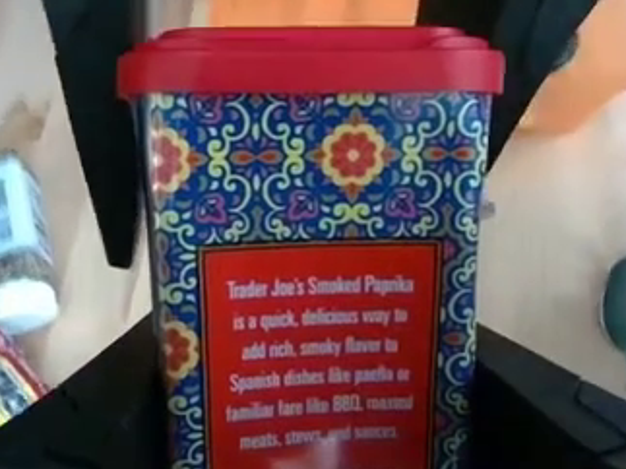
**Estimate the physical length of the red flip lid from the picture. Use a full sentence.**
At full length, the red flip lid measures close to 44 millimeters.

